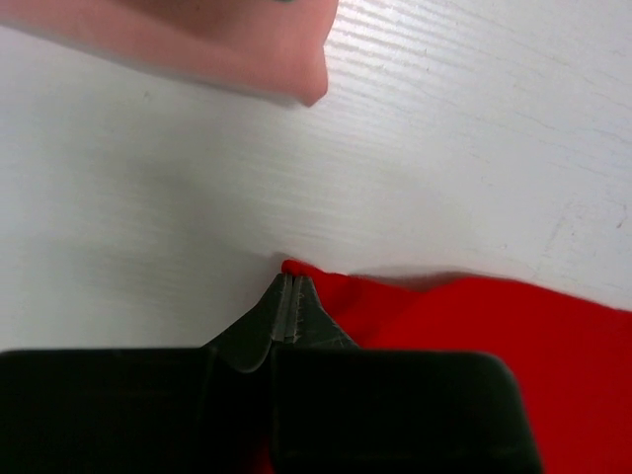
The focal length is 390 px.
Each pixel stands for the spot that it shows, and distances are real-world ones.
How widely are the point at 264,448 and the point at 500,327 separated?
0.497ft

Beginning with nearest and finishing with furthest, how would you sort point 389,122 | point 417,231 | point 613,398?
1. point 389,122
2. point 417,231
3. point 613,398

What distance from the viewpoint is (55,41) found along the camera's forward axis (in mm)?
114

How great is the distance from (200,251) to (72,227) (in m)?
0.045

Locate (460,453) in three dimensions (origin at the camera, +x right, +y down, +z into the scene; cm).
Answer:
(1.2, 1.6, 2.9)

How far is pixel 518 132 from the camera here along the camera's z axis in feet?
0.486

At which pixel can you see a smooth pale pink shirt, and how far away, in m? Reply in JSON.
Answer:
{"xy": [198, 40], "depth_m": 0.113}

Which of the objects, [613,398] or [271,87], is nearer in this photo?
[271,87]

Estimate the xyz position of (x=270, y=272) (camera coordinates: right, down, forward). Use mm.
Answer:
(-15, 13, 157)

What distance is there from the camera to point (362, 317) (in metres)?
0.165

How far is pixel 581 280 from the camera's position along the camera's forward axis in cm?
18.4

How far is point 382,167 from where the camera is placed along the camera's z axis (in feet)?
0.478

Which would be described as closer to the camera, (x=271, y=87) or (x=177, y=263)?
(x=271, y=87)

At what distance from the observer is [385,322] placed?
16.8 centimetres

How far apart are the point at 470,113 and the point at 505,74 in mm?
17

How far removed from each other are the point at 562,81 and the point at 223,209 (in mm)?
135

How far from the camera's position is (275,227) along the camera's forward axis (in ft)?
0.489

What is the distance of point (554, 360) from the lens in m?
0.199
